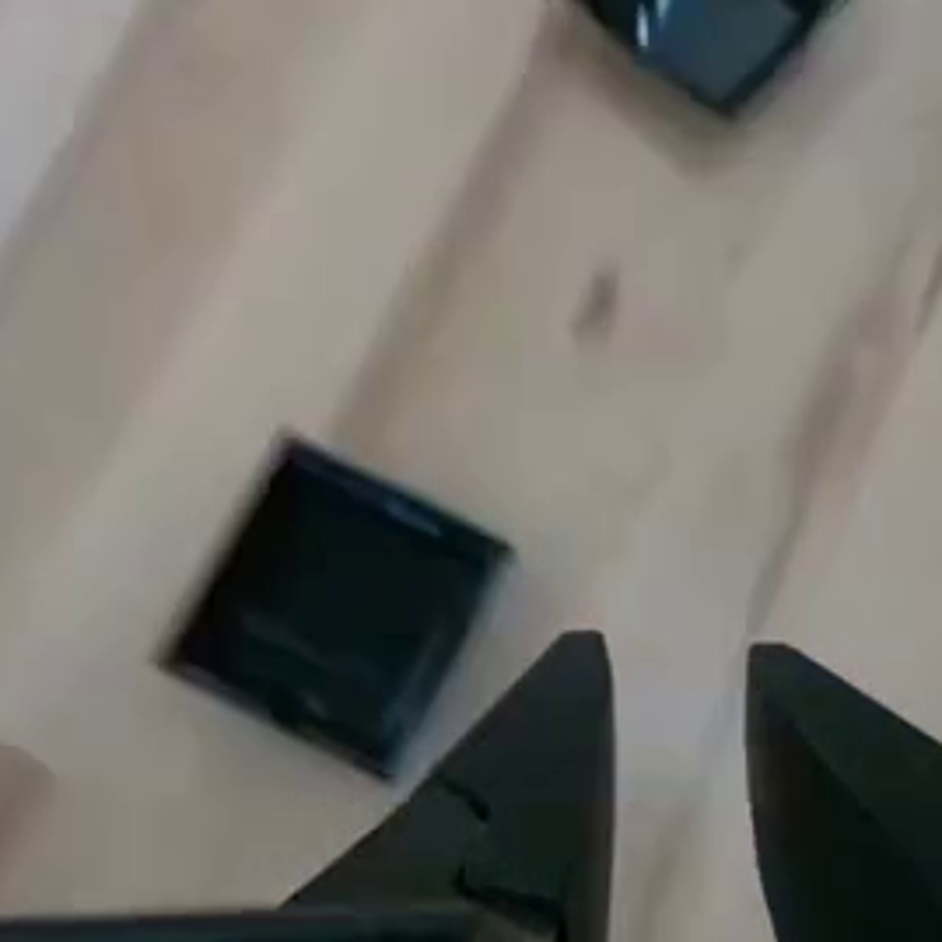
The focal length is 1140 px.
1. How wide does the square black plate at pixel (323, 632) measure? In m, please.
I'd say 0.058 metres.
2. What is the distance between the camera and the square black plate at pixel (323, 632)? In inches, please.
Around 10.3 inches.
